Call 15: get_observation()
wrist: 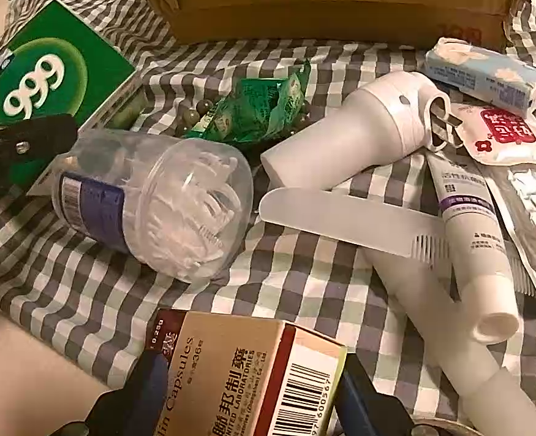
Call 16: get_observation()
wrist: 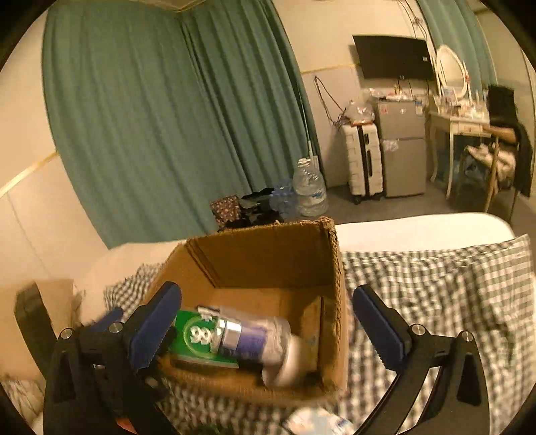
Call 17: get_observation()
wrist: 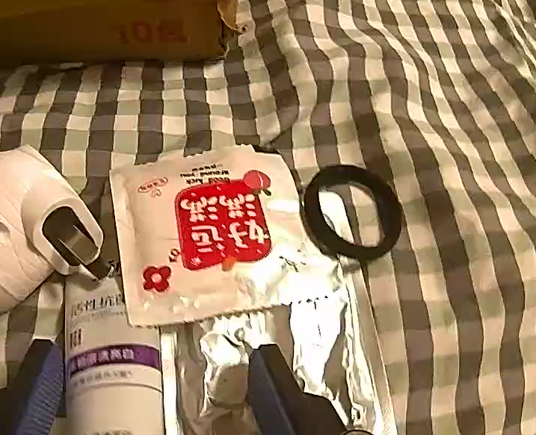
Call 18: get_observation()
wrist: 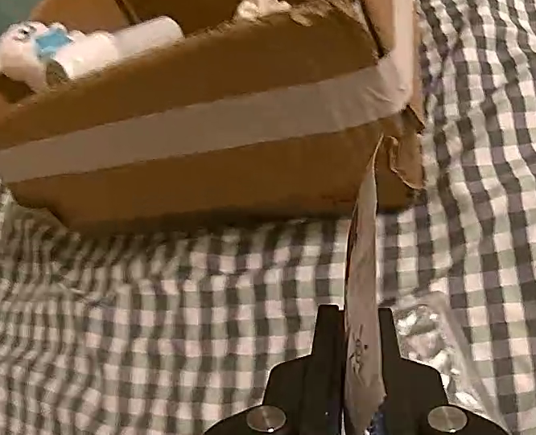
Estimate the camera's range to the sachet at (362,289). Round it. approximately 9 cm
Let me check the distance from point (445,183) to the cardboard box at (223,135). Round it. approximately 13 cm
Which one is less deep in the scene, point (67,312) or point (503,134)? point (503,134)
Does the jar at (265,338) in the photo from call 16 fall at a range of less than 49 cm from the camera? yes
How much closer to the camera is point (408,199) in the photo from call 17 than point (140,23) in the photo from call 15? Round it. 17 cm
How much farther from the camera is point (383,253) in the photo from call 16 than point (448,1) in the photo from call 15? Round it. 15 cm
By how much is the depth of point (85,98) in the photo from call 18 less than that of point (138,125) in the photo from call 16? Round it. 75 cm
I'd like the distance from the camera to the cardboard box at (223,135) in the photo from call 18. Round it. approximately 25 cm
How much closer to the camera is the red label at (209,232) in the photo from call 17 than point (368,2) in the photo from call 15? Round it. 6 cm
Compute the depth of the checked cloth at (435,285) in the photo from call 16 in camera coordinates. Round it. approximately 24 cm
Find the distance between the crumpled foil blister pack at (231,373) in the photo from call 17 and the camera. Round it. approximately 13 cm
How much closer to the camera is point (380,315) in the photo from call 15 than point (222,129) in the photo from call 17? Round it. 3 cm
